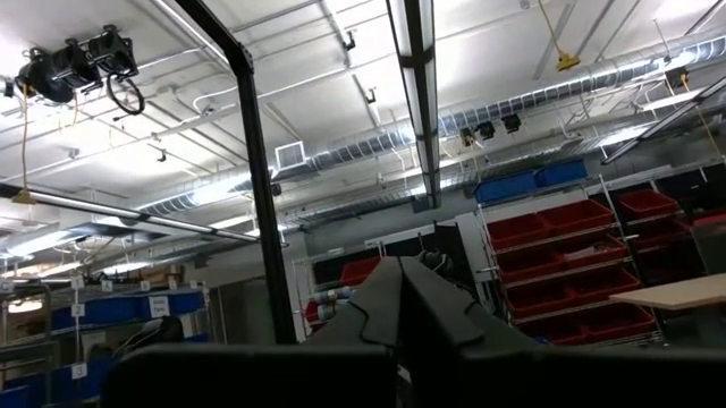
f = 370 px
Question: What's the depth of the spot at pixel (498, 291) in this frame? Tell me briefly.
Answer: Around 3.65 metres.

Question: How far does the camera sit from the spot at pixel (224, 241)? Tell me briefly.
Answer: 5.23 metres.

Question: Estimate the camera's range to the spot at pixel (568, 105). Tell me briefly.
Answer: That's 4.15 metres.

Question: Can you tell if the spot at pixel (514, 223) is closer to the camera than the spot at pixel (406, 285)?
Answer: No.

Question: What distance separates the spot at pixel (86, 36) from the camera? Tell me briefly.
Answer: It's about 2.36 metres away.

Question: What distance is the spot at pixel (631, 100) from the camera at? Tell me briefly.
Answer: The spot at pixel (631, 100) sits about 4.20 metres away.

